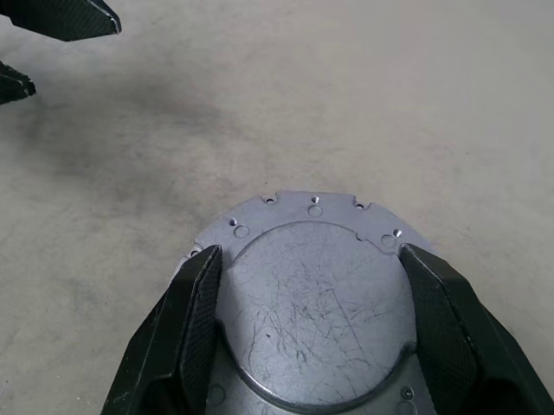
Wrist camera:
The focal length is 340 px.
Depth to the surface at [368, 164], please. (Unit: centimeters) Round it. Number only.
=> 18
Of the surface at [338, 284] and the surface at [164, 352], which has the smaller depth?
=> surface at [164, 352]
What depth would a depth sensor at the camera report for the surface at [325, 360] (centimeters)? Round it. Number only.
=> 8
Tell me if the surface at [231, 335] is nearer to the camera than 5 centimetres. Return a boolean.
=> false
